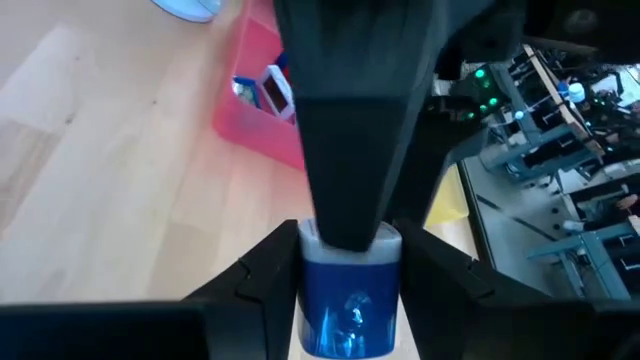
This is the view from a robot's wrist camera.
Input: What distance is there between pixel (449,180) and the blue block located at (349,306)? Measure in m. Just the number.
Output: 0.494
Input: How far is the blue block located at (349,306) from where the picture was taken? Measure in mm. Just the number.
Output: 87
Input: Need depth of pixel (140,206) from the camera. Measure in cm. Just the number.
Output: 26.6
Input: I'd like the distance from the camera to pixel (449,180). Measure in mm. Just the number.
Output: 534
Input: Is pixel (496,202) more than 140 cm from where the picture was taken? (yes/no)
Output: Yes.
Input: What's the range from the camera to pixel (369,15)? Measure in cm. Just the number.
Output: 6.3
